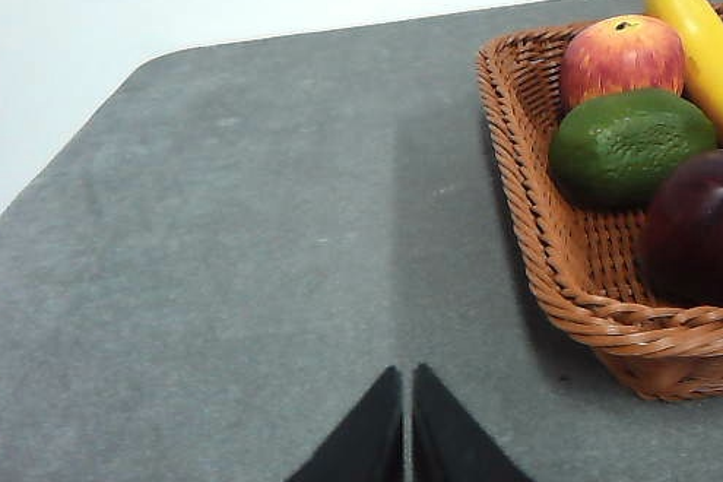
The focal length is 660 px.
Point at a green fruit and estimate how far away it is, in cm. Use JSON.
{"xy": [628, 146], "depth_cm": 31.3}
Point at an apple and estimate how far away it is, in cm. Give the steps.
Location: (622, 56)
Edges: (561, 65), (682, 51)
Span in the image = √((682 − 561)² + (65 − 51)²) = 122 px
True span ≈ 6.5 cm
Distance = focal length × true span ÷ span in the image = 660 × 6.5 ÷ 122 = 35.2 cm
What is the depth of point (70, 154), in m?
0.515
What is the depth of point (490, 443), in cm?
9.3
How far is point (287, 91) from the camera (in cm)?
57.9
